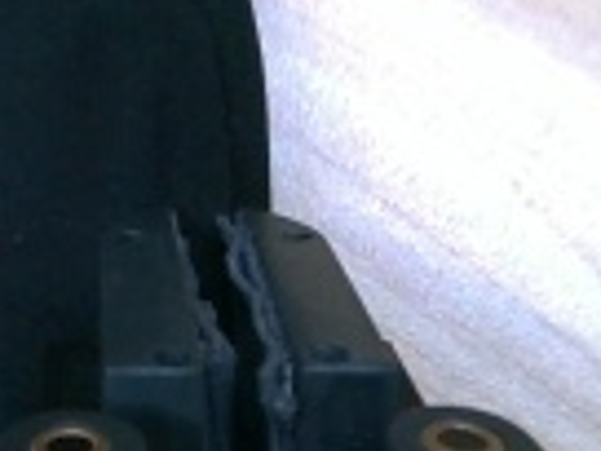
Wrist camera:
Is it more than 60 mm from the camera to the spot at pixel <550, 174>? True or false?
true

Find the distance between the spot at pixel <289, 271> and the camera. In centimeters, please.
9 cm

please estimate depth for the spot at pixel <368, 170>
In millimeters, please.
141 mm

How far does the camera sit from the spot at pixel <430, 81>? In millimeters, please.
145 mm

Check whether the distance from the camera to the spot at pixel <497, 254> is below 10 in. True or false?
true

